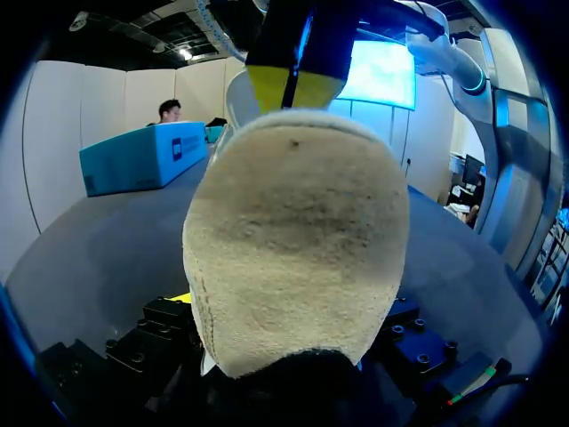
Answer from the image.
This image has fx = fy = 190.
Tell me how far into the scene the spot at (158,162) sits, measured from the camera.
12.7 inches

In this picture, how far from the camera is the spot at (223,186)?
1.8 inches

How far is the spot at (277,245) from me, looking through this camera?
1.8 inches

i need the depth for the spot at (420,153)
76.0 inches

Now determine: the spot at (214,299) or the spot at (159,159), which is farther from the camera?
the spot at (159,159)

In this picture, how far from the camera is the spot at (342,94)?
55.0 inches

